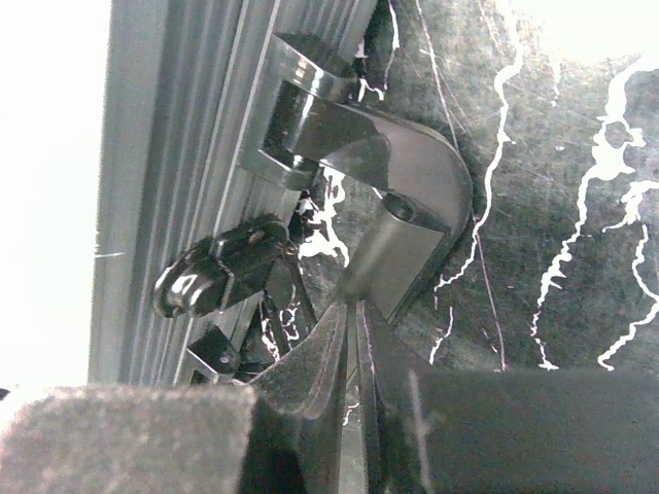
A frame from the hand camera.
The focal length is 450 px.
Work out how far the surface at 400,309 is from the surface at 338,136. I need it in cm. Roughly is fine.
The direct distance between the surface at 400,309 and the surface at 338,136 works out to 7 cm.
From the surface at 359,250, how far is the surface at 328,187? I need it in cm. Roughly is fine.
The estimated distance from the surface at 328,187 to the surface at 359,250 is 4 cm.
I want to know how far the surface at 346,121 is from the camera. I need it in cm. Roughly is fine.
The z-distance from the camera to the surface at 346,121 is 11 cm.
